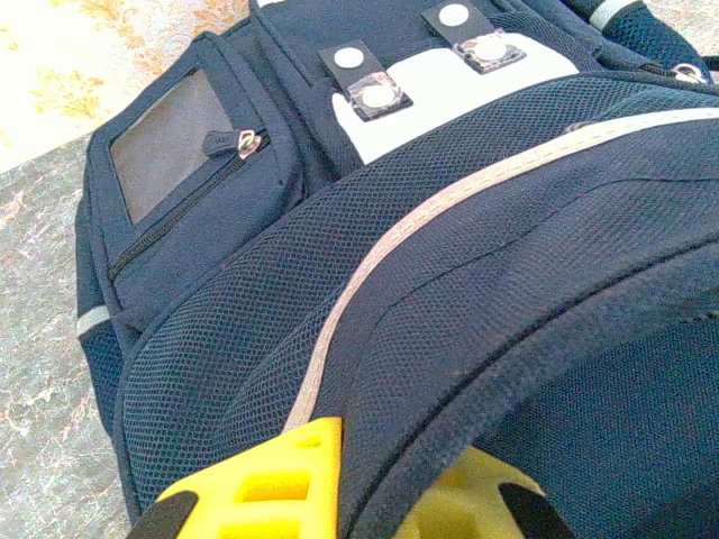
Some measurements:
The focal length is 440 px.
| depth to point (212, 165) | 22cm |
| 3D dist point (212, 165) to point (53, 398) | 21cm |
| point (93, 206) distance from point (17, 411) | 16cm |
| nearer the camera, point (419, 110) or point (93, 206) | point (419, 110) |
